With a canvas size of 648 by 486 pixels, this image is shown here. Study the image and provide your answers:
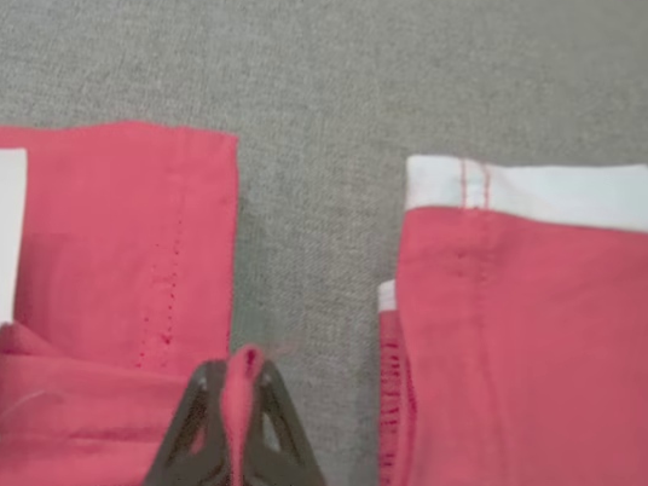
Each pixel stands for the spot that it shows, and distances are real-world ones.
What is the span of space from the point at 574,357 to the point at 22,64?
0.165 metres

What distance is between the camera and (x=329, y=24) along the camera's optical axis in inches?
8.45

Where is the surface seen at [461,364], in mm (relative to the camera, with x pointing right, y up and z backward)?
(25, -22, -113)

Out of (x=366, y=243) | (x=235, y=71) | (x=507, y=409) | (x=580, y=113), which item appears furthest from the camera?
(x=580, y=113)

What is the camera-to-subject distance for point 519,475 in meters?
0.101

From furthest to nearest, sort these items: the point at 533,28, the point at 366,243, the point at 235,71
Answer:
the point at 533,28 > the point at 235,71 > the point at 366,243

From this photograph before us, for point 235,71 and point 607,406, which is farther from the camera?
point 235,71

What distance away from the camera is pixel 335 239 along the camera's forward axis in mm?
163

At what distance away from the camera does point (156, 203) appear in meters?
0.135

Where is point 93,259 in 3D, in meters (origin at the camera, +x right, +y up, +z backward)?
(-0.049, -0.003, -0.124)

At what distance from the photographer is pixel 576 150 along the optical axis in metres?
0.205

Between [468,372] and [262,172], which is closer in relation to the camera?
[468,372]

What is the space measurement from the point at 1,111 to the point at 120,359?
0.303ft

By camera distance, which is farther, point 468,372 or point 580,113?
point 580,113

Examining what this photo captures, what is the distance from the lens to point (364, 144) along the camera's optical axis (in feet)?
0.605

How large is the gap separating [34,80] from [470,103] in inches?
5.28

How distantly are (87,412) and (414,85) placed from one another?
14.9 cm

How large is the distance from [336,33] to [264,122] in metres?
0.051

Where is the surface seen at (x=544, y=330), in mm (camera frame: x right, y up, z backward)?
(42, -17, -122)

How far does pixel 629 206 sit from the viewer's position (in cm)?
13.6

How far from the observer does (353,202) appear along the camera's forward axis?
6.75 inches

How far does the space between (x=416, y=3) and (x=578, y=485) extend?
0.598 feet

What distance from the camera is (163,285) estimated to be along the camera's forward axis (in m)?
0.124
